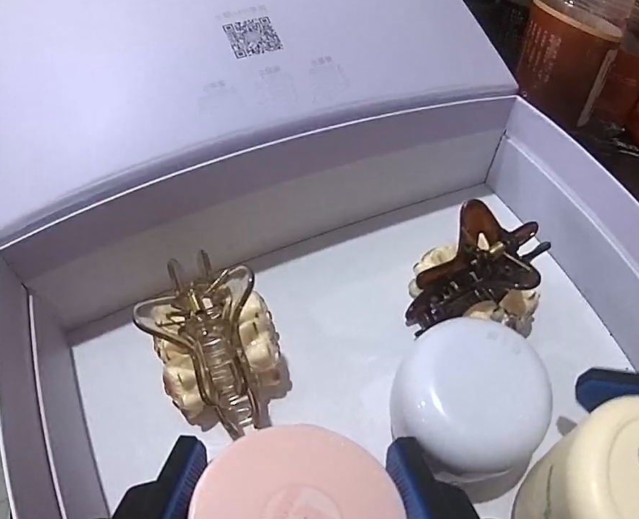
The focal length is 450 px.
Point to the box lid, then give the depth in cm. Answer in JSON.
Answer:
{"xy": [196, 51], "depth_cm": 14.7}

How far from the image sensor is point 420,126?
171 mm

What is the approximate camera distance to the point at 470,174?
209 millimetres

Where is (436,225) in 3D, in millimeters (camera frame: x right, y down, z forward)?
(54, -17, 201)

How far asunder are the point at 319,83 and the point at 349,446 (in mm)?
122

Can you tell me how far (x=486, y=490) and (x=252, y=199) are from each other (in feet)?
0.432

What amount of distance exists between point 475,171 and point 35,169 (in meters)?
0.191

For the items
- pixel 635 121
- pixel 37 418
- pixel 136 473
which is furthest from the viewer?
pixel 635 121

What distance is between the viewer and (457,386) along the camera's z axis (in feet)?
0.372

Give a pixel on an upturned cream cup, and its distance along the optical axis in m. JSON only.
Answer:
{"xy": [619, 489], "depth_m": 0.080}

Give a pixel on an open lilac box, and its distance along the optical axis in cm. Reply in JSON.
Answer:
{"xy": [594, 203], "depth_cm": 16.2}

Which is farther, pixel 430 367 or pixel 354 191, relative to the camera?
pixel 354 191

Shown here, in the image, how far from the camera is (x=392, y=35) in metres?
0.169

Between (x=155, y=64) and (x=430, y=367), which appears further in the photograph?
(x=155, y=64)

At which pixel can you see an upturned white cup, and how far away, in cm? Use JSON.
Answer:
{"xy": [471, 410], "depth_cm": 11.0}

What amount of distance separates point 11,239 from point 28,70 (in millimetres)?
69

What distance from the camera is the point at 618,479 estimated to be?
81 mm

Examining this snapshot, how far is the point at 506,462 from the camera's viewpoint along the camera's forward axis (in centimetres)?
10.6

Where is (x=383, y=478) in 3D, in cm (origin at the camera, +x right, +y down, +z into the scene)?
(1.5, 5.0, 9.3)

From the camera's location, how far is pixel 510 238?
14.7 cm

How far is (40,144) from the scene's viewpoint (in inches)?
5.02
